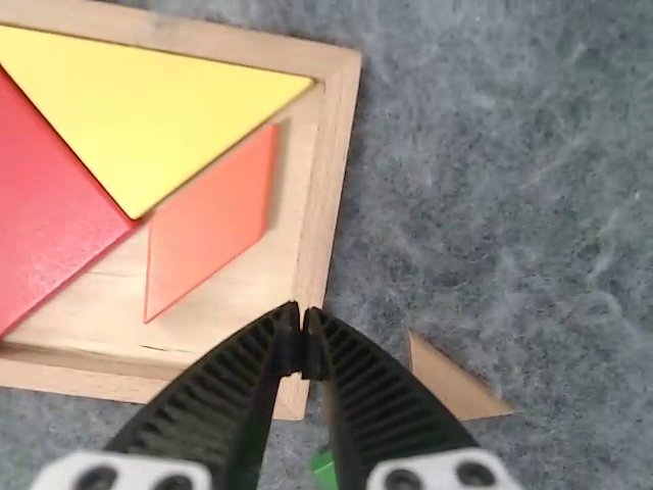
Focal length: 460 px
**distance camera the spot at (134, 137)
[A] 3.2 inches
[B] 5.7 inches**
[B] 5.7 inches

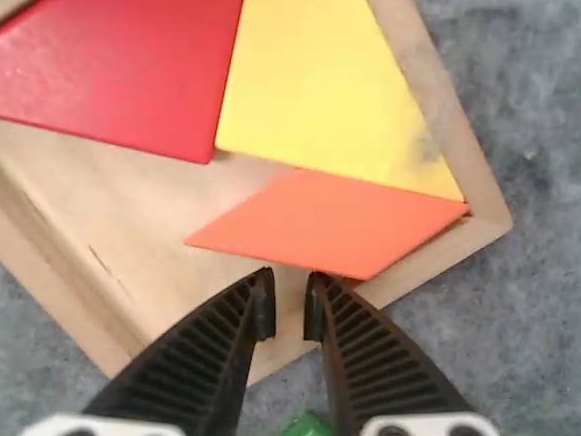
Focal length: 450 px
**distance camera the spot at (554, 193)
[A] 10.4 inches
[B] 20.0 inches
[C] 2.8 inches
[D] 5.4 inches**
[D] 5.4 inches

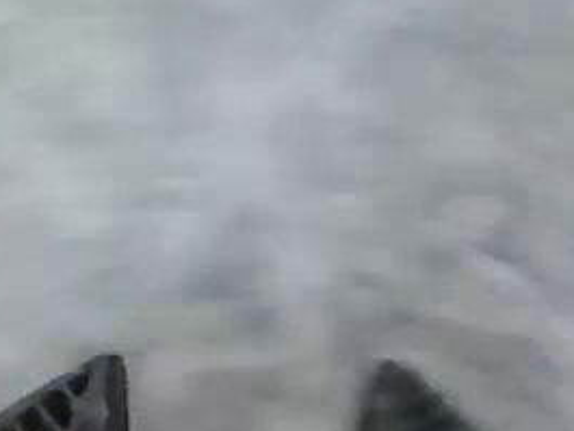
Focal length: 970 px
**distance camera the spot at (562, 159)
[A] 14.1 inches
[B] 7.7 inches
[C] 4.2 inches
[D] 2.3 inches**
[B] 7.7 inches

